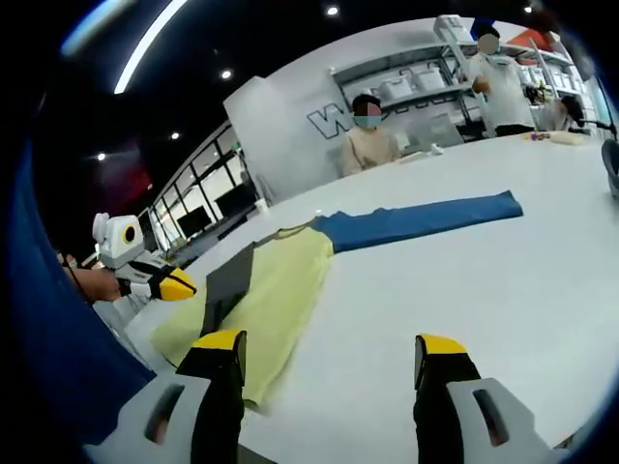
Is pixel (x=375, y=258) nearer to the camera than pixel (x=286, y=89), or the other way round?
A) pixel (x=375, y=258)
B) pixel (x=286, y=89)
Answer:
A) pixel (x=375, y=258)
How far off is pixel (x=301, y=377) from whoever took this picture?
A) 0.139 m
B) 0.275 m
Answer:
A) 0.139 m
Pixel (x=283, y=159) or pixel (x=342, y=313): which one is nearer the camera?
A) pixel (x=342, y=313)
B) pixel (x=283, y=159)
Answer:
A) pixel (x=342, y=313)
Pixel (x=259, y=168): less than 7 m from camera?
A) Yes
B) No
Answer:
A) Yes
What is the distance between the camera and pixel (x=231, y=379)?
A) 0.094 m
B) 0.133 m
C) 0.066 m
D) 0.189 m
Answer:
C) 0.066 m
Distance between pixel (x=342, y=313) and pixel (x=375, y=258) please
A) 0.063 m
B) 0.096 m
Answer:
B) 0.096 m
